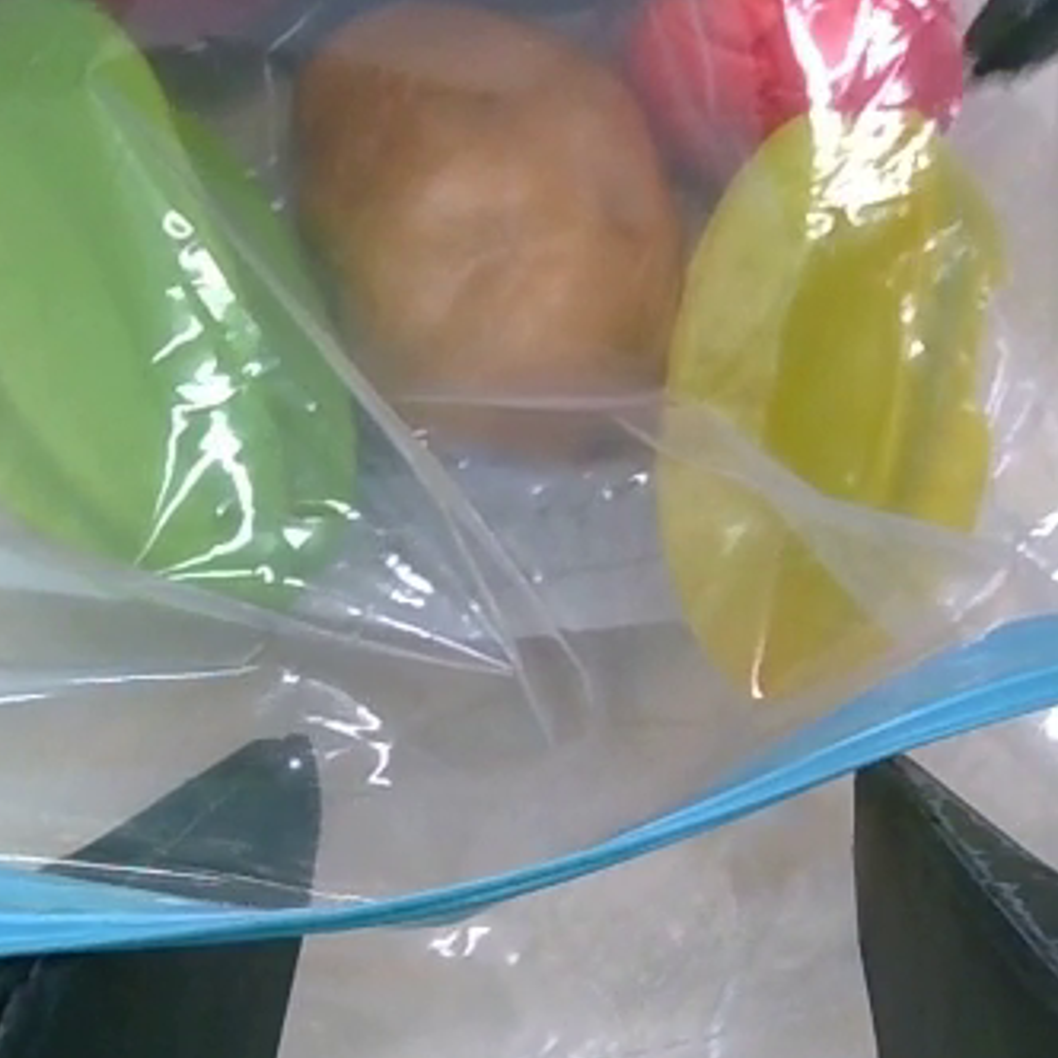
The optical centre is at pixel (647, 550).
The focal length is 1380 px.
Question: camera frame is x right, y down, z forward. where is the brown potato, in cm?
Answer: (-2.5, -5.3, 21.0)

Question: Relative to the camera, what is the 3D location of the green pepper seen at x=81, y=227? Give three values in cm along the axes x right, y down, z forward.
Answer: (-8.0, -4.5, 19.3)

